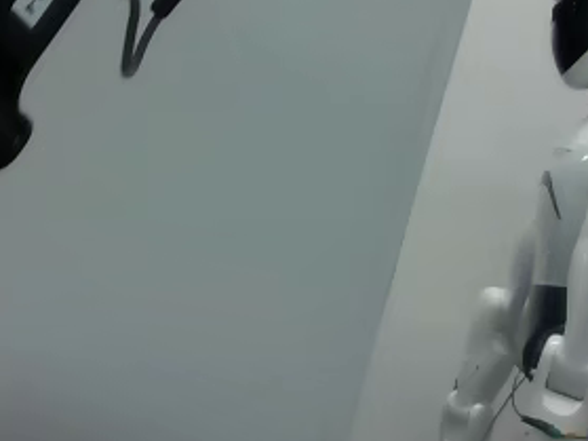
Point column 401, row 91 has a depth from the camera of 0.882 meters.
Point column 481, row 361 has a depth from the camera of 2.232 meters.
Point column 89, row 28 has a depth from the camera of 0.853 meters.
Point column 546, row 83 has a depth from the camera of 2.593 meters.
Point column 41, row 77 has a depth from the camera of 0.851 meters.
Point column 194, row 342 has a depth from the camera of 0.874 meters.
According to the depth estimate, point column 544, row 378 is 1.872 meters from the camera.
